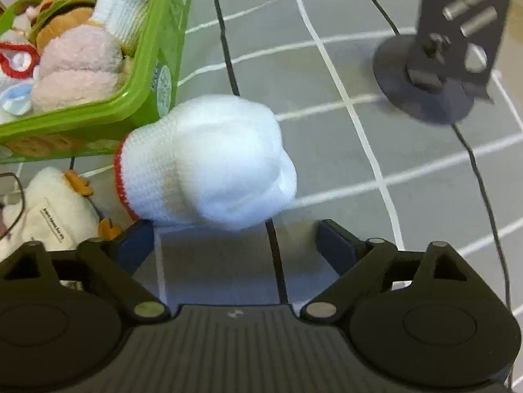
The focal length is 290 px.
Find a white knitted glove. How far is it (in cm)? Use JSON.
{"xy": [209, 157], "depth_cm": 11.8}
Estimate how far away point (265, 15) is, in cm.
22.9
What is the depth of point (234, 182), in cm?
11.8
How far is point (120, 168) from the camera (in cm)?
13.6
